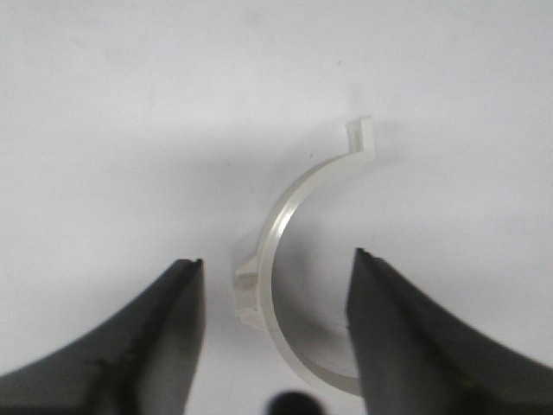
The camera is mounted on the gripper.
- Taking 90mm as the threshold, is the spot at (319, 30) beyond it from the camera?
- yep
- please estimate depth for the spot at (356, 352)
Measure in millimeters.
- 118mm
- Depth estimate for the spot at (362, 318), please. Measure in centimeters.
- 11.5cm
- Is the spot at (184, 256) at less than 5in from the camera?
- nope
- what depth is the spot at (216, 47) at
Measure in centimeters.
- 20.7cm
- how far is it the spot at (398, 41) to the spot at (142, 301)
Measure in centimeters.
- 18.7cm
